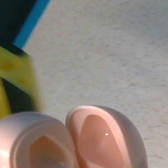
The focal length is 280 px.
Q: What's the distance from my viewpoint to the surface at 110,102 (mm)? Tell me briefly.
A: 401 millimeters from the camera.
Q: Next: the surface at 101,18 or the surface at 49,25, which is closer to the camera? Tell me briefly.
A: The surface at 101,18 is closest.
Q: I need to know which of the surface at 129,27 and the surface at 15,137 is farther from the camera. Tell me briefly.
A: That's the surface at 129,27.
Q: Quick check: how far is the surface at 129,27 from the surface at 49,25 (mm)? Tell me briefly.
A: Close to 230 millimeters.
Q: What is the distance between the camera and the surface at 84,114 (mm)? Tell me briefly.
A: 82 millimeters.
